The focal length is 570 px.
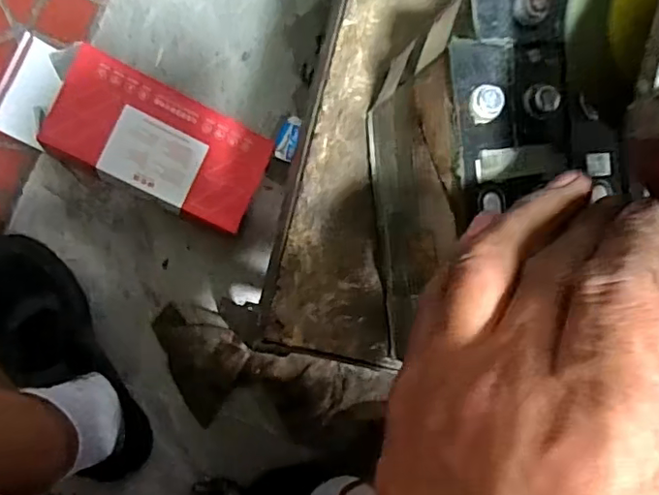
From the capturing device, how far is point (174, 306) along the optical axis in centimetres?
66.2

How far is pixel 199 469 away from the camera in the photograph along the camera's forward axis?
26.08 inches

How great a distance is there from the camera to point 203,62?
692mm

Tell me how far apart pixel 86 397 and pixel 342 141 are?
33.5 cm

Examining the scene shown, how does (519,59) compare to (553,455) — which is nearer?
(553,455)

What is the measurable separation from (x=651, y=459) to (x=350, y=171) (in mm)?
246

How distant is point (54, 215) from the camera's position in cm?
63.9

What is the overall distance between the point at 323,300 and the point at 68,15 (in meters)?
0.53

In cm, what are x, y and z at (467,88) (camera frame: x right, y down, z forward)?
(5.8, -6.6, 25.4)

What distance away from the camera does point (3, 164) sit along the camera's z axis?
629mm

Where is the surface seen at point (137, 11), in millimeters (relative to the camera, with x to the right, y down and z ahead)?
(-223, -267, 679)

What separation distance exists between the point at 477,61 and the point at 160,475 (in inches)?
22.90

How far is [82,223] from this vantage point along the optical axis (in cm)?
64.8

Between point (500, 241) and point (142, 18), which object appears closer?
point (500, 241)

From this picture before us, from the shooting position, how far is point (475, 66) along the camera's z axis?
257 millimetres

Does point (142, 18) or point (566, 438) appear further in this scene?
point (142, 18)

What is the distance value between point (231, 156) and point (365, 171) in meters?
0.31

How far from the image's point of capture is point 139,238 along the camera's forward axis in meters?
0.66

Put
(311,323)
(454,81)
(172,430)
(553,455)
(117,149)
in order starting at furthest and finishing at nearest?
1. (172,430)
2. (117,149)
3. (311,323)
4. (454,81)
5. (553,455)

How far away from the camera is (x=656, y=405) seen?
133mm

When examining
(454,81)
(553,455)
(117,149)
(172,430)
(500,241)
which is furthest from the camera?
(172,430)

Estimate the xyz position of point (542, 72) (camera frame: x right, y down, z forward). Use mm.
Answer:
(94, -76, 266)

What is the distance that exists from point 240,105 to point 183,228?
0.17 meters
